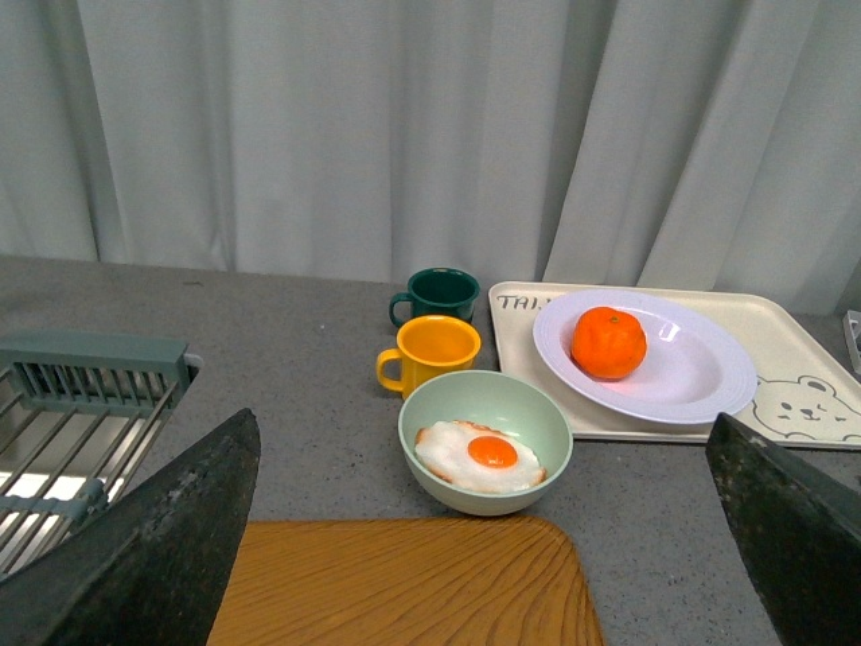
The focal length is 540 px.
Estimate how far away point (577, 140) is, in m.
0.612
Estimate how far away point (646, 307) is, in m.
0.655
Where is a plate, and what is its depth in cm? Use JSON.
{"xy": [694, 376], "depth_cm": 57.8}
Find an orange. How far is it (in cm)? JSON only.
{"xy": [608, 342], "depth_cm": 52.8}
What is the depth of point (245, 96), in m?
0.595
